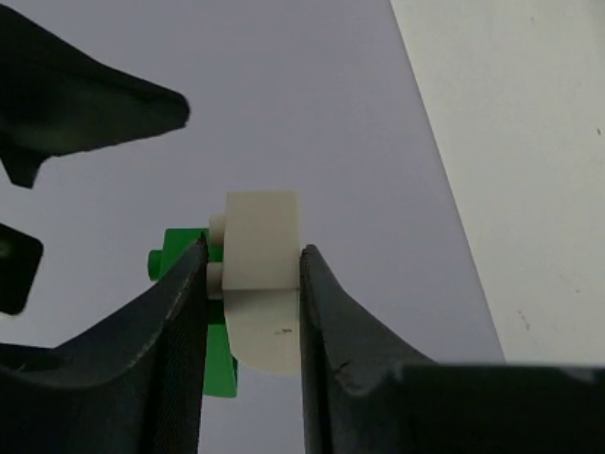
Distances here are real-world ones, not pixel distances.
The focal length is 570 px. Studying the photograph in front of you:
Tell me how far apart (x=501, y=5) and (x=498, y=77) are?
0.06m

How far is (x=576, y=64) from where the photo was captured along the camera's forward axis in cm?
24.9

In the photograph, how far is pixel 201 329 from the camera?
0.12 m

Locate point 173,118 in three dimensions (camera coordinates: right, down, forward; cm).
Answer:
(-4.3, -3.7, 18.9)

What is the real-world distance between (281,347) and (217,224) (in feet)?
0.12

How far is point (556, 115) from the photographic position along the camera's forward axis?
0.29 metres

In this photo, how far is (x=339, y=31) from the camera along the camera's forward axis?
0.62 m

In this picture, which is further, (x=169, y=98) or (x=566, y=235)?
(x=566, y=235)

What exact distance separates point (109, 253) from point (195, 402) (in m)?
0.63

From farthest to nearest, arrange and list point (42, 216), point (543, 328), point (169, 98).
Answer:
point (42, 216)
point (543, 328)
point (169, 98)

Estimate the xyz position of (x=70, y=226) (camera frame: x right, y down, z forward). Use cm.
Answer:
(-28.6, -0.1, 69.1)

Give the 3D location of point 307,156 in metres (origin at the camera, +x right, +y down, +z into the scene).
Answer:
(0.006, -0.084, 0.671)

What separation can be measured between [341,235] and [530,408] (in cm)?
67.7

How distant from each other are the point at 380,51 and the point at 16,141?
48.6 cm

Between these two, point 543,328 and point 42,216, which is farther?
point 42,216

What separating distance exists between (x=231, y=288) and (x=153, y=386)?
0.197 feet

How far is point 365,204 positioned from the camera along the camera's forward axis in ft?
2.28

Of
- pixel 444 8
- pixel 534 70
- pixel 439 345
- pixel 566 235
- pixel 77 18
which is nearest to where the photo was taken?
pixel 534 70

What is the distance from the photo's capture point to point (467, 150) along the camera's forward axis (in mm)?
530

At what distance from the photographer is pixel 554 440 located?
3.2 centimetres

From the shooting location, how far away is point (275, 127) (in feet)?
2.16

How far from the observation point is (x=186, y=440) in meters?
0.10

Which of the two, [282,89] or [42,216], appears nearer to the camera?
[282,89]
